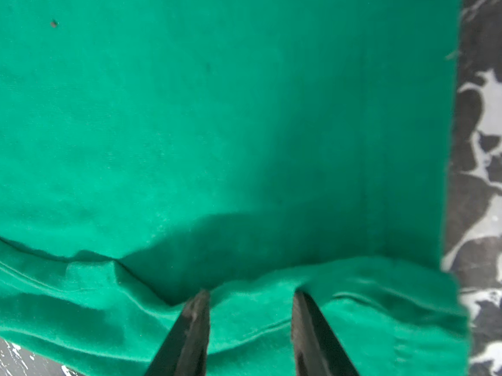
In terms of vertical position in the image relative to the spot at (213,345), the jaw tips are further up.
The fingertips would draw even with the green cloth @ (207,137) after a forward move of 30 millimeters.
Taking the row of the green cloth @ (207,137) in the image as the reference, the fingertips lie below it.
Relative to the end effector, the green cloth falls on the left.
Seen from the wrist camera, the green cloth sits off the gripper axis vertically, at 44 millimeters up.
